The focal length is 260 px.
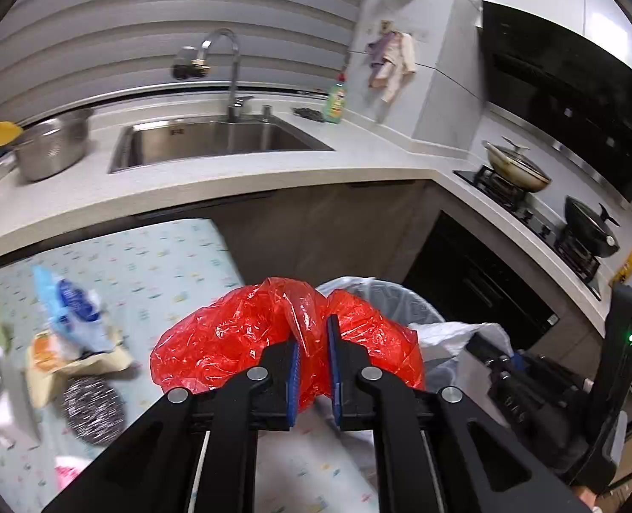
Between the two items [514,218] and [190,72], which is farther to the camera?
[514,218]

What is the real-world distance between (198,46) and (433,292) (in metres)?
1.315

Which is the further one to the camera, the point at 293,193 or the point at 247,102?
the point at 247,102

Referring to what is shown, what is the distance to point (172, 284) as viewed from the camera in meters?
0.319

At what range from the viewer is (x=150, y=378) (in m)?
0.218

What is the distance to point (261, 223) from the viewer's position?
0.580 m

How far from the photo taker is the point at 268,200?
547 mm

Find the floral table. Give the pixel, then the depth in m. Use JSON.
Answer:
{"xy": [156, 260], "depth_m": 0.345}

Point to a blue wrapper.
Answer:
[73, 311]

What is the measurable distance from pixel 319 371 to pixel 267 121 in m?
0.945

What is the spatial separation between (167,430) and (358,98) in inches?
49.22

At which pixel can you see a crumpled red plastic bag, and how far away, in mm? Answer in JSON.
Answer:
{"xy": [237, 345], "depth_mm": 112}

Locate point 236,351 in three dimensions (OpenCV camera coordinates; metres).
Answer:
(-0.036, 0.044, 0.111)

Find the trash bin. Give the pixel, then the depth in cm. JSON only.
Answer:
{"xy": [398, 306], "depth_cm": 42.1}

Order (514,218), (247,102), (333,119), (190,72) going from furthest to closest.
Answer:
(333,119), (247,102), (514,218), (190,72)

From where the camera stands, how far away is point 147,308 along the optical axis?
0.922 feet

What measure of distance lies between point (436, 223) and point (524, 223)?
0.341 metres

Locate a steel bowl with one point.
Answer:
[54,147]

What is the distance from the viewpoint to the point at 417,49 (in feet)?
2.293

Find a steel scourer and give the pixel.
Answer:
[94, 411]

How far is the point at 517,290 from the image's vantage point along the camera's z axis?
0.671m

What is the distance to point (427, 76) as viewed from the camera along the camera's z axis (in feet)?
2.359

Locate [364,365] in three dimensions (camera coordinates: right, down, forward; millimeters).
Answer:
(16, 37, 82)
